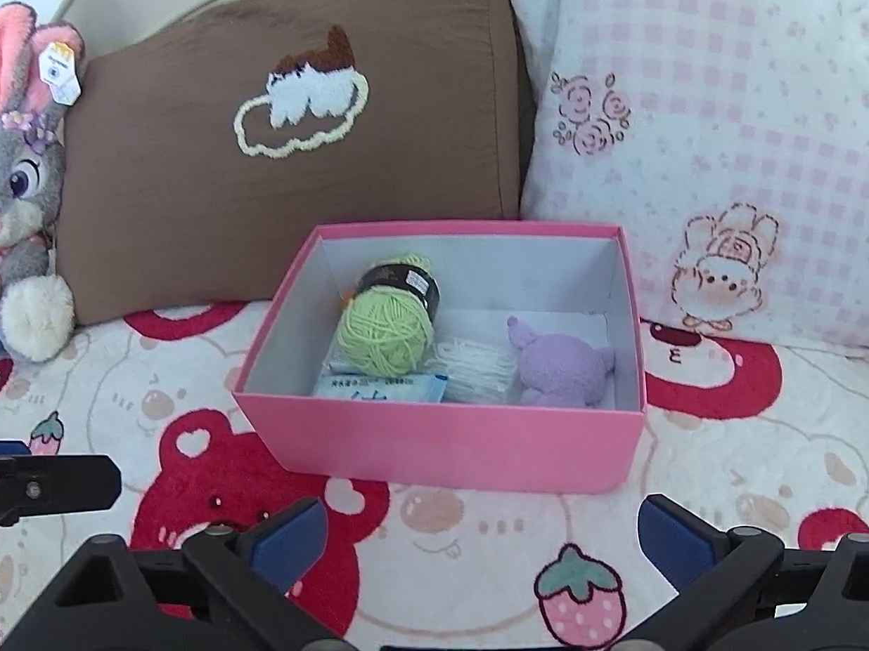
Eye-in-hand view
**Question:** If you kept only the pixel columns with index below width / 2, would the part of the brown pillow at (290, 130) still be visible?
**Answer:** yes

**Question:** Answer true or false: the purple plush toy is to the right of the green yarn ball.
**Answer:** true

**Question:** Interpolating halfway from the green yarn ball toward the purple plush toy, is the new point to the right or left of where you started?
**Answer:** right

